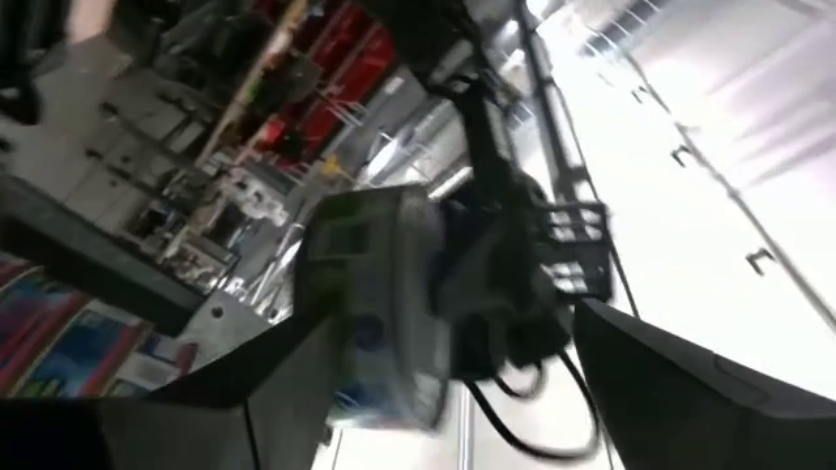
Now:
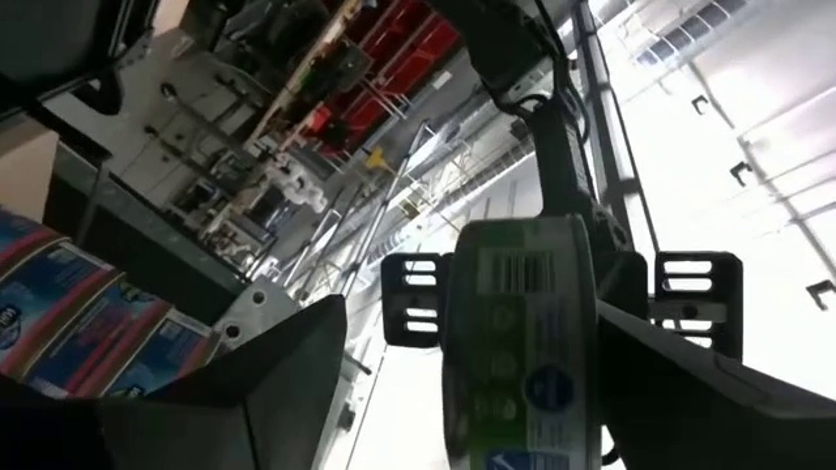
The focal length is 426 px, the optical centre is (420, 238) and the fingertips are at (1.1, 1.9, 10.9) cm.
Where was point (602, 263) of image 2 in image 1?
[480, 217]
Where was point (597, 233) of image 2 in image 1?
[513, 198]
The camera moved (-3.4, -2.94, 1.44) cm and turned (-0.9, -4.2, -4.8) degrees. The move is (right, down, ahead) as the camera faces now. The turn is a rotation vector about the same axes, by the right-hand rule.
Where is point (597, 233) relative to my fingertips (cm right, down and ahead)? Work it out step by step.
In image 1: (513, 198)
Lens distortion: small
Corrected for the turn = (513, 198) rotated by (0.9, 4.2, 4.8) degrees = (550, 200)
Shift in x = 550 - 597 = -47 px
Pixels from centre = 550 - 420 = 130 px
Depth = (focal length × move right - pixels from centre × move ahead) / shift = (426 × (-3.4) - 130 × 1.44) / (-47) = (-1448.4 - 187.2) / (-47) = -1635.6 / (-47) = 34.8 cm
Right of the camera = (x - centre x) × depth / focal length = (597 - 420) × 34.8 / 426 = 14.5 cm
Down from the camera = (y - centre y) × depth / focal length = (233 - 238) × 34.8 / 426 = -0.4 cm
From the fingertips = (right, down, depth) - fingertips = (14.5, -0.4, 34.8) - (1.1, 1.9, 10.9) = (13.4, -2.3, 23.9) cm
Between the fingers? no
